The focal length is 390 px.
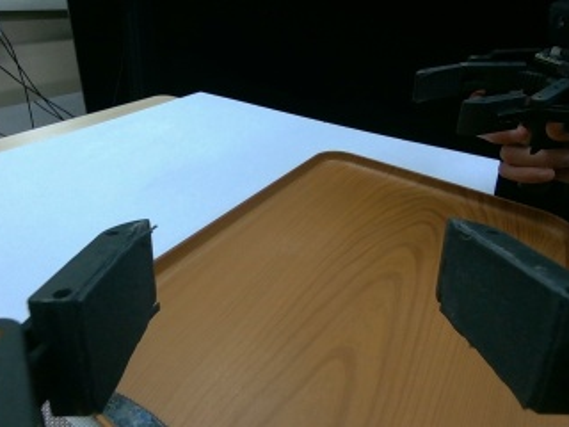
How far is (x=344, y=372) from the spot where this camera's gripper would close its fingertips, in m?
0.143

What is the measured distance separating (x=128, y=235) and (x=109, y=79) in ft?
4.743

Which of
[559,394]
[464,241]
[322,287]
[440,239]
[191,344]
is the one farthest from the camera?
[440,239]

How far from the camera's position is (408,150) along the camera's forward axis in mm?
540

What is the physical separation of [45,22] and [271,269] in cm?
157.2

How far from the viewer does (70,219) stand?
1.101 feet

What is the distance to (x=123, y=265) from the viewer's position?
0.078m

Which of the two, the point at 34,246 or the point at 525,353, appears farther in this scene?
the point at 34,246

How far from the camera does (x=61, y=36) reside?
1.435 meters

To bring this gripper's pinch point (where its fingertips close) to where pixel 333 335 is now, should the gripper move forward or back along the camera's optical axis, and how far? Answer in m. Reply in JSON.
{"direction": "forward", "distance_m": 0.134}

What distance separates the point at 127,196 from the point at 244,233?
5.25 inches

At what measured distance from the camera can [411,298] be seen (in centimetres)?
28.3

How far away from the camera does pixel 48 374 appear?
6.4cm

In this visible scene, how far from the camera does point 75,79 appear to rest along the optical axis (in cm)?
153.9

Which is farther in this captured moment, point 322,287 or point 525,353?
point 322,287

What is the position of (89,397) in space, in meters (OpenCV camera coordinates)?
(-0.035, 0.033, 0.067)

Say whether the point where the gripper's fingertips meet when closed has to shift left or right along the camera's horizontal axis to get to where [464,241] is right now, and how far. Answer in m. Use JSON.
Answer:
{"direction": "right", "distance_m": 0.038}

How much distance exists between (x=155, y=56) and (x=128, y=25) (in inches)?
4.38

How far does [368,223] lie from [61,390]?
0.321 m

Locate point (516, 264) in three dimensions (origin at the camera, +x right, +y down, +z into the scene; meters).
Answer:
(0.045, 0.010, 0.077)

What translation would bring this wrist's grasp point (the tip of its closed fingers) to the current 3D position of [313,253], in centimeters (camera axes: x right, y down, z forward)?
(1.9, 2.5, 20.5)

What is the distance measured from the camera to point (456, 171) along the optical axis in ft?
1.614

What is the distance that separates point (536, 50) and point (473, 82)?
0.056 meters

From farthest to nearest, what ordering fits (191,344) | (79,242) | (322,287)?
(79,242) → (322,287) → (191,344)

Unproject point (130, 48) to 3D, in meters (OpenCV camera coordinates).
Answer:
(-0.481, -0.514, 1.179)

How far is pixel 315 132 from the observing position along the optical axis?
575 millimetres

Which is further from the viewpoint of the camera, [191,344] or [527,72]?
[527,72]
